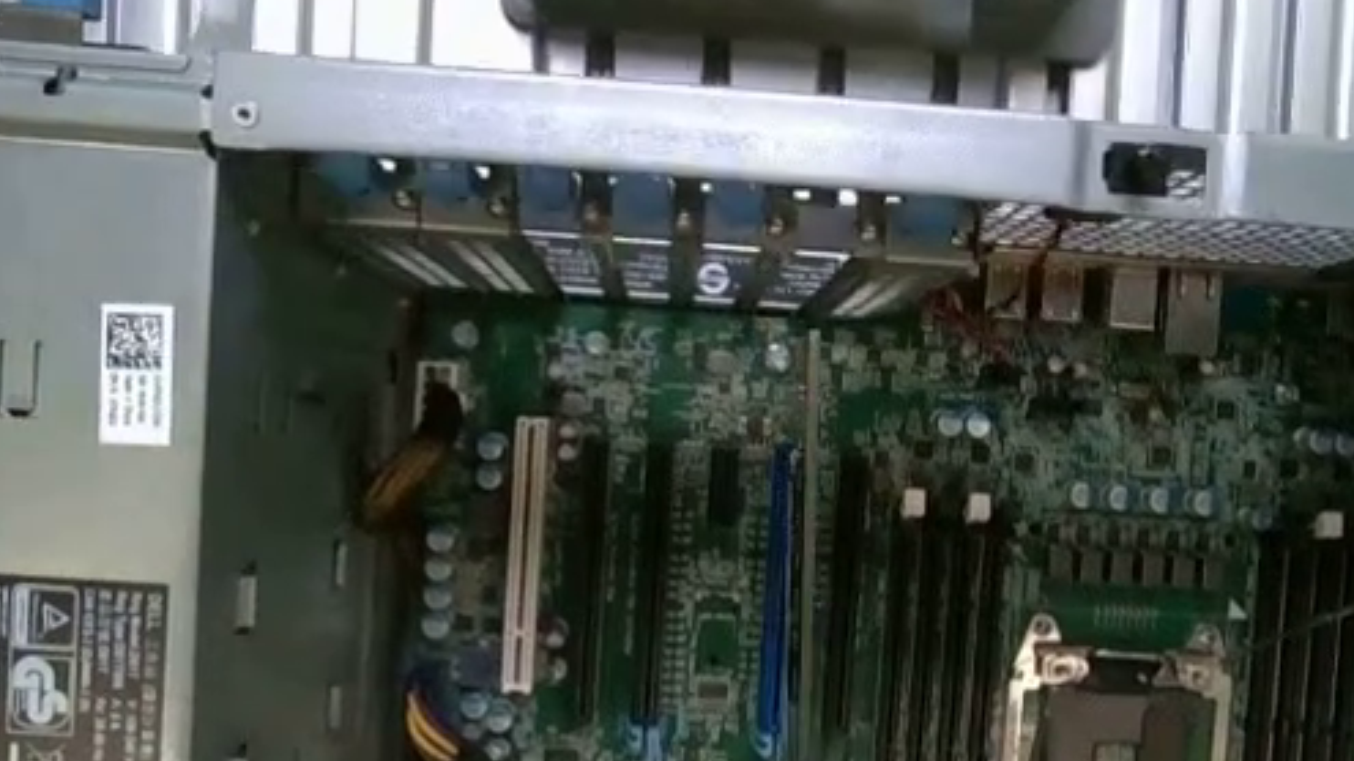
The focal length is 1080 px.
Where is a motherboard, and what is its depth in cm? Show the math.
Position in the image: (939, 554)
Endpoints: (420, 570), (1346, 604)
Apparent size = sqrt((1346 - 420)^2 + (604 - 570)^2) = 927 px
Real size ≈ 30.4 cm
Depth = focal length * real size / apparent size = 1080 * 30.4 / 927 = 35.4 cm
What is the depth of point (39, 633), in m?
0.197
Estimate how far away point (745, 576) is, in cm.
34.9
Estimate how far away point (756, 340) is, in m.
0.348
